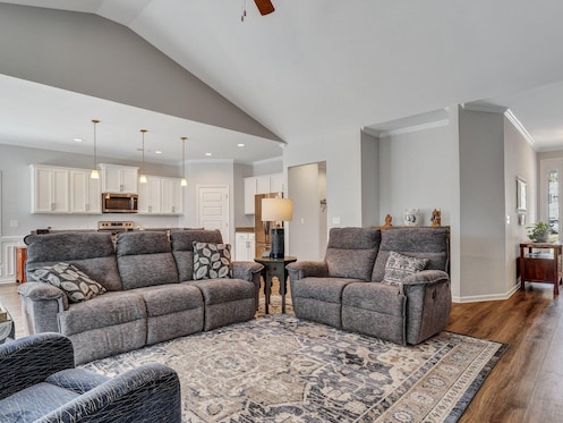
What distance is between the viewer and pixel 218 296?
3.33 meters

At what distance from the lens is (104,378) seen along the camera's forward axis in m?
1.33

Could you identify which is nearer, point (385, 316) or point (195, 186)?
point (385, 316)

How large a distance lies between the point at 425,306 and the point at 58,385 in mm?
2615

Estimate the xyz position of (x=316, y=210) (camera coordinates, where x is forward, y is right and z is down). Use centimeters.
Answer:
(697, 73, -2)

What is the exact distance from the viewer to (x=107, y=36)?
13.7 ft

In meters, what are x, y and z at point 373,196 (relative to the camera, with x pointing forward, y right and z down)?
(5.55, 1.51, -0.24)

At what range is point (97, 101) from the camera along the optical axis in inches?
165

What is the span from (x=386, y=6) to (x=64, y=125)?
472 centimetres

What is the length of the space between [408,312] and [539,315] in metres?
2.05

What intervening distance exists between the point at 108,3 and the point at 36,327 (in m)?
3.48

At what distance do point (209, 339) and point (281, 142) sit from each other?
4121 millimetres

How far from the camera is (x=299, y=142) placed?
6195 millimetres

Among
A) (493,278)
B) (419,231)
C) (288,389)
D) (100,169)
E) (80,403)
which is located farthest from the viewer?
(100,169)

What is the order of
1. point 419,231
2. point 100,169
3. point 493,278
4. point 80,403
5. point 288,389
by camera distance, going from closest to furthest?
1. point 80,403
2. point 288,389
3. point 419,231
4. point 493,278
5. point 100,169

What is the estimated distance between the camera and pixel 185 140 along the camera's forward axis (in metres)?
6.08

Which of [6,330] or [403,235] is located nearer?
[6,330]

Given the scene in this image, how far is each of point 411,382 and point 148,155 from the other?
6.86 meters

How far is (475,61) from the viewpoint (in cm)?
368

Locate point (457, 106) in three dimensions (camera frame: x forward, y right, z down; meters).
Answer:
(4.42, 2.28, -1.36)

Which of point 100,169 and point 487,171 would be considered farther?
point 100,169

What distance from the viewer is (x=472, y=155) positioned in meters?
4.51

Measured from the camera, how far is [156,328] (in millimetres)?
2934
